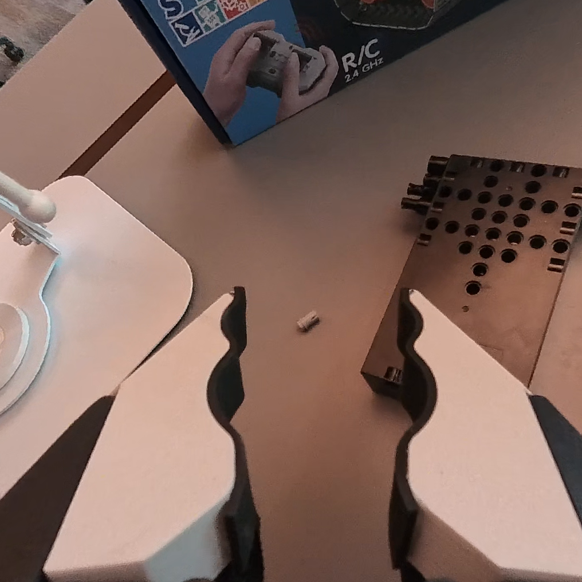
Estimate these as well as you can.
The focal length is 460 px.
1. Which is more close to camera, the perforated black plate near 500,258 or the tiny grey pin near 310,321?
The perforated black plate
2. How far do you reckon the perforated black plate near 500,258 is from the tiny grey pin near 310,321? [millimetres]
Approximately 85 millimetres
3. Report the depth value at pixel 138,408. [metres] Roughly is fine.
Approximately 0.09 metres
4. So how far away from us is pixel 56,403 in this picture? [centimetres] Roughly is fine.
Approximately 24 centimetres
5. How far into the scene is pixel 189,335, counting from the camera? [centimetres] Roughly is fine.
Approximately 11 centimetres
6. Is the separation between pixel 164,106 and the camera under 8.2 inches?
Nope
